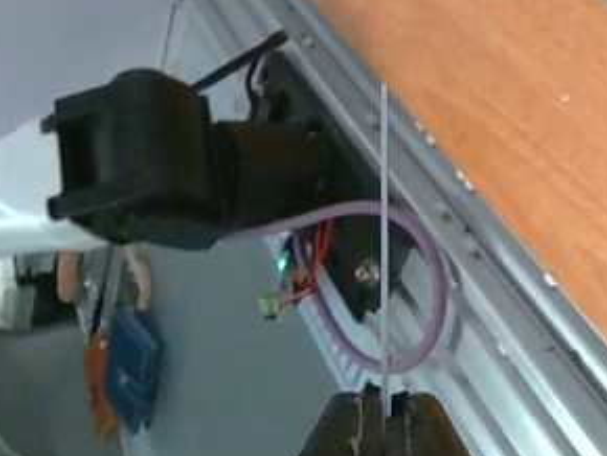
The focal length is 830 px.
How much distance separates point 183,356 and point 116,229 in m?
0.338

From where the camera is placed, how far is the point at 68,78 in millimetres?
754

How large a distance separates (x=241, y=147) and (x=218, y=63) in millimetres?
217

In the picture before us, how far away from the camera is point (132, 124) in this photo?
16.40 inches

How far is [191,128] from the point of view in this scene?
430 mm

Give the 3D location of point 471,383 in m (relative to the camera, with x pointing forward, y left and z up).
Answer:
(0.390, -0.079, -0.072)

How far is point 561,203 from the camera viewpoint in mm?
333

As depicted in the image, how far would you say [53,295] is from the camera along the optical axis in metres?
1.314

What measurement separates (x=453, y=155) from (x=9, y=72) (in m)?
0.476

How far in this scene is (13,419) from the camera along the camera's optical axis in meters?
1.007

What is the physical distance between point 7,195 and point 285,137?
5.91 inches

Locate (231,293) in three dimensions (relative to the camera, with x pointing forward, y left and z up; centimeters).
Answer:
(64.9, 5.4, -4.9)

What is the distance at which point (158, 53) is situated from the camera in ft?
2.539

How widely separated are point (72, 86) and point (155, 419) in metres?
0.323

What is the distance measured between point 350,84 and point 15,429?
70.0 centimetres

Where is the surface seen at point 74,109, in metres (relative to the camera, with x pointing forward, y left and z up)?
(0.428, 0.116, 0.061)

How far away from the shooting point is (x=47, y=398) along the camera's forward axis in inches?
40.52

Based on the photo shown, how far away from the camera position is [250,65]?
55.9cm
